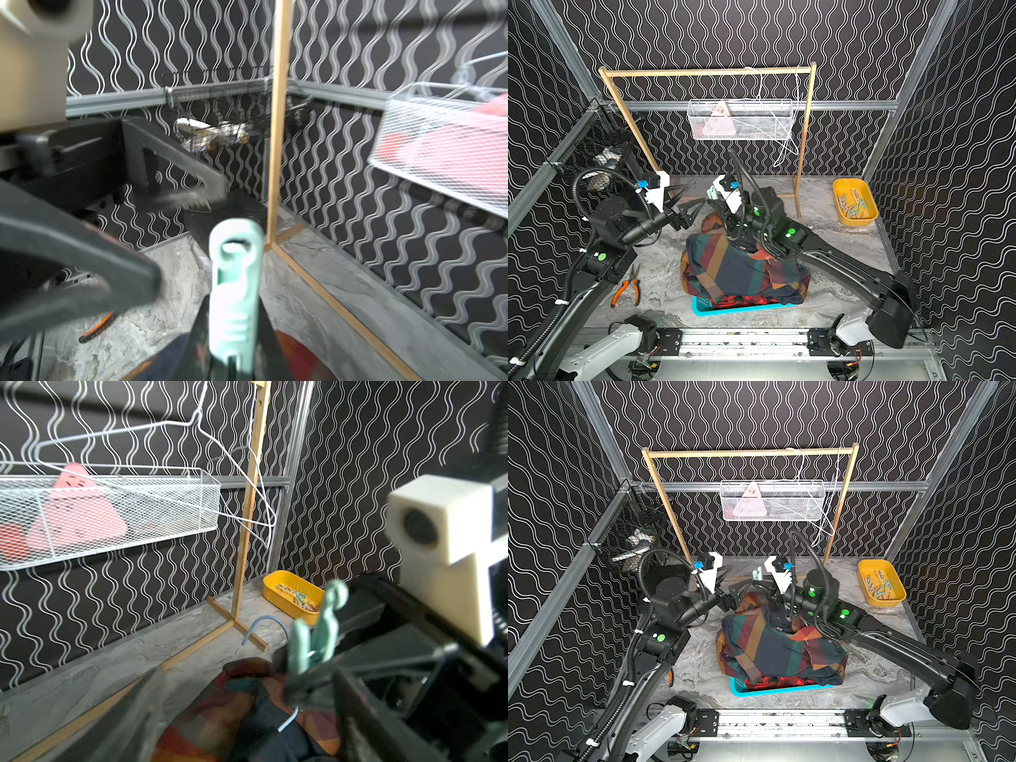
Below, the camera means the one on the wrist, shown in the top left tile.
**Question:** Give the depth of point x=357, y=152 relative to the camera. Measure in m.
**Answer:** around 0.570 m

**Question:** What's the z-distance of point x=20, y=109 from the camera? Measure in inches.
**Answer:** around 3.7 in

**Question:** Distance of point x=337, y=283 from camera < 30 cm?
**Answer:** no

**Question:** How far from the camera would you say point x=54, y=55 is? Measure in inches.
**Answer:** around 4.0 in

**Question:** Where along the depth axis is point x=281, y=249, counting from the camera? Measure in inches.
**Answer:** around 24.6 in

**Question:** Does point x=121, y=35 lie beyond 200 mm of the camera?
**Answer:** yes

